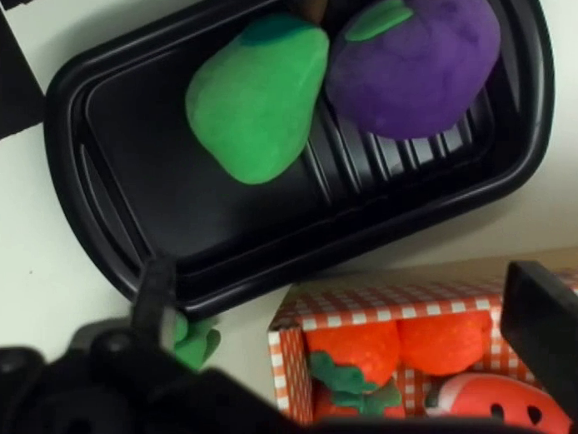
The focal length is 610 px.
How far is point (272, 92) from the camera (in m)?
0.28
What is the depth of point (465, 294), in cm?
26.9
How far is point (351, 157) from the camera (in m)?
0.35
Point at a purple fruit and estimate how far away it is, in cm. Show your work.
Pixel: (413, 52)
Edge pixels: (357, 15), (474, 97)
Span in pixels = sqrt((474 - 357)^2 + (97 - 15)^2) = 143 px
Actual span: about 6.5 cm
Distance = focal length * actual span / span in pixels = 610 * 6.5 / 143 = 27.7 cm
